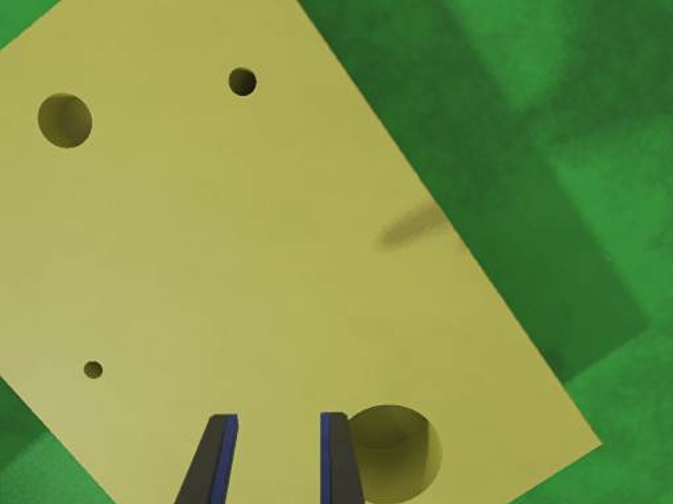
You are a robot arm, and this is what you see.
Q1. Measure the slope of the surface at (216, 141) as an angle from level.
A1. 0°

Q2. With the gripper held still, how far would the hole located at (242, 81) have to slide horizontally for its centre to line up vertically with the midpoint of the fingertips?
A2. 7.9 centimetres

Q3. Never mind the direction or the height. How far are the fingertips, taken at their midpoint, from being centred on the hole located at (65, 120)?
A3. 9.2 centimetres

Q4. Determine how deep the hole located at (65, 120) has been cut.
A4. 1.4 centimetres

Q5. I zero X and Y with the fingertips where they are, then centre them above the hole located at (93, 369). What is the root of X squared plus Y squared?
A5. 6.2 centimetres

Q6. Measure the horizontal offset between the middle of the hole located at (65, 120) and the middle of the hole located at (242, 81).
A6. 5.1 centimetres

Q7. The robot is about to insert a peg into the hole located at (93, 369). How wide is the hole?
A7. 0.6 centimetres

